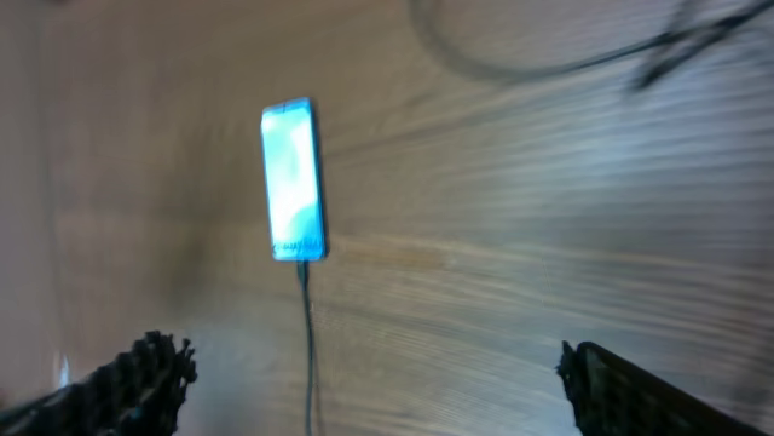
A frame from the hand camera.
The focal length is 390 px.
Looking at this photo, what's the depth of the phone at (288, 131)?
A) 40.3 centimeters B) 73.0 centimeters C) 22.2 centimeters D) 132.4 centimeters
A
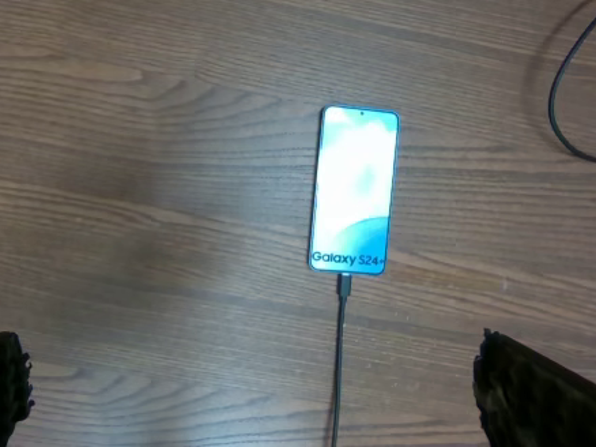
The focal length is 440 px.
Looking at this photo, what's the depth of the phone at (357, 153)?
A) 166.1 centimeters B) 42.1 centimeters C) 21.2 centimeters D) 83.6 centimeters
B
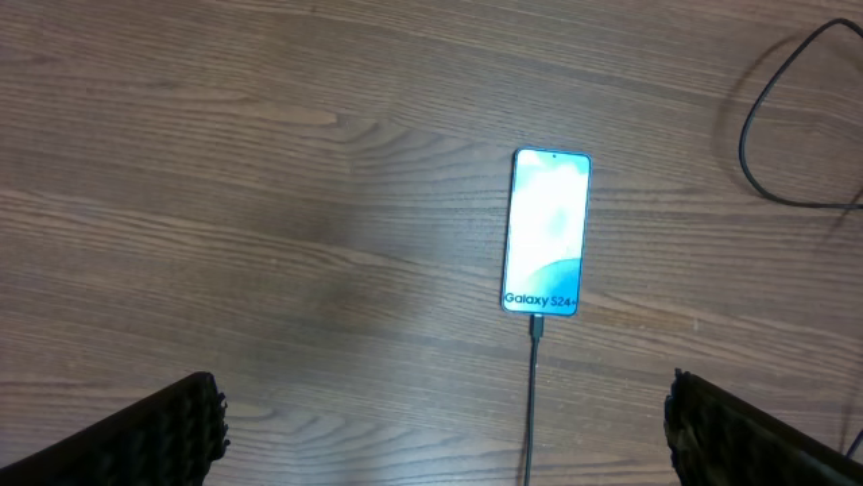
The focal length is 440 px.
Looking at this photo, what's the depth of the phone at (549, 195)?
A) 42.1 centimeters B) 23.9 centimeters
A
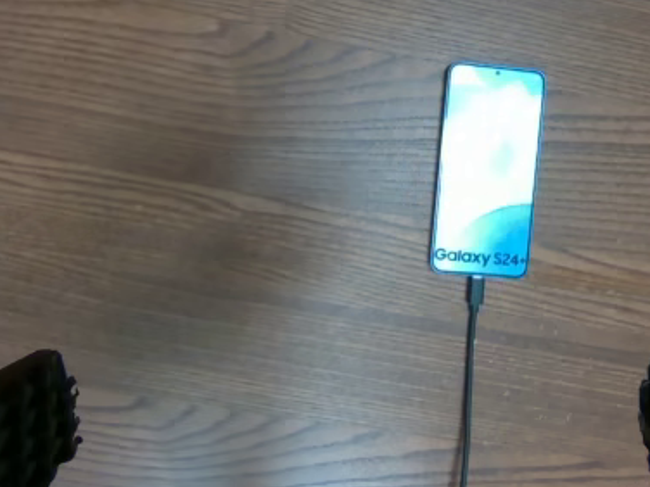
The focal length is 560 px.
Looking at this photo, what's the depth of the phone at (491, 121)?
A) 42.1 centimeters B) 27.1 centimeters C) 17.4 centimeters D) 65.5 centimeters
A
